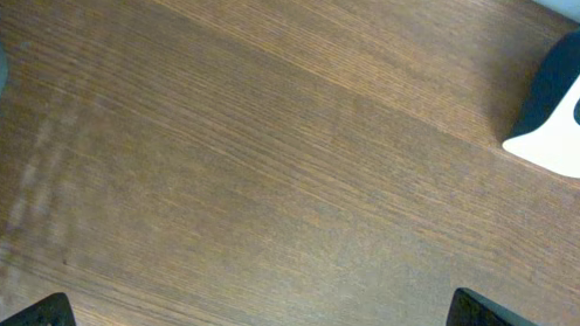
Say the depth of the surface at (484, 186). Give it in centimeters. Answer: 38.0 centimeters
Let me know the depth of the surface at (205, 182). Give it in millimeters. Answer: 343 millimeters
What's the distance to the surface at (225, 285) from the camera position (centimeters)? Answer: 34.5 centimeters
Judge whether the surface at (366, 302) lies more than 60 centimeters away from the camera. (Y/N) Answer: N
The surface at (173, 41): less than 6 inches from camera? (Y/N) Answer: N
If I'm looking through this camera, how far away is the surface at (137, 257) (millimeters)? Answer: 334 millimeters
